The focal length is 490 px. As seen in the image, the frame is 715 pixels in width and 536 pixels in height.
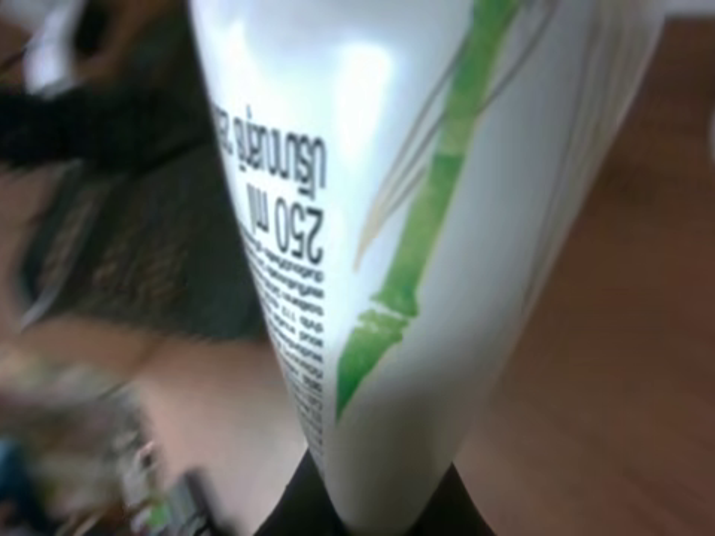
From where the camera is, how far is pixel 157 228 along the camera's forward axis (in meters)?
0.574

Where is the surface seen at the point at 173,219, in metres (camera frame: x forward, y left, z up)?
(0.585, 0.220, 0.058)

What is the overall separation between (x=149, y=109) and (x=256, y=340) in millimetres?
387

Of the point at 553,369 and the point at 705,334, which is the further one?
the point at 553,369

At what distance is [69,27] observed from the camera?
37.2 cm

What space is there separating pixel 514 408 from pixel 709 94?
315 mm

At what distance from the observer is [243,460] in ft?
2.022

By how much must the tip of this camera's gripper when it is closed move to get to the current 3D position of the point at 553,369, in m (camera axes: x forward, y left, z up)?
(0.305, -0.161, -0.051)

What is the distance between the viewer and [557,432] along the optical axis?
37.9cm

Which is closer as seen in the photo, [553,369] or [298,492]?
[298,492]

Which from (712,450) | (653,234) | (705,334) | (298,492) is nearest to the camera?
(298,492)

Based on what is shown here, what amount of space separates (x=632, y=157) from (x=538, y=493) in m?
0.299

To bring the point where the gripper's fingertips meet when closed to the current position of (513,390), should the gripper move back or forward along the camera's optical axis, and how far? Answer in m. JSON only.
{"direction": "forward", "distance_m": 0.321}

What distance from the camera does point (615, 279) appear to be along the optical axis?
0.393 metres

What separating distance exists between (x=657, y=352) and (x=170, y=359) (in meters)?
0.740

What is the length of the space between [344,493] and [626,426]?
35.3 centimetres

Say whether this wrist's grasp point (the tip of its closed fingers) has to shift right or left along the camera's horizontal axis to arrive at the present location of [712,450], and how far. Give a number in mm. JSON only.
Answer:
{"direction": "right", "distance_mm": 232}

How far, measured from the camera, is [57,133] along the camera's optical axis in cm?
35.7

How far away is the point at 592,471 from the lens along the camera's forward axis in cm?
35.2

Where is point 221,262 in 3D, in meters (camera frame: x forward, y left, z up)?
(0.646, 0.180, 0.007)

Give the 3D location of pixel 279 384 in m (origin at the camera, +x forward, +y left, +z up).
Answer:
(0.625, 0.100, -0.150)

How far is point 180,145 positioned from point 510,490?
39.5 centimetres

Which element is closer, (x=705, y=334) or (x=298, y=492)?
(x=298, y=492)

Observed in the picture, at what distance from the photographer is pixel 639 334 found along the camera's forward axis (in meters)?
0.365

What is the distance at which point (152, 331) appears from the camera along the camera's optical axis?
61.1 cm

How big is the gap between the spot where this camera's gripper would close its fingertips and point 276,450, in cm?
53.3

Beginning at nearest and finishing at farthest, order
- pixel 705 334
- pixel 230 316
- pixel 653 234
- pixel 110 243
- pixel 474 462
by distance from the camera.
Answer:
pixel 705 334, pixel 653 234, pixel 474 462, pixel 110 243, pixel 230 316
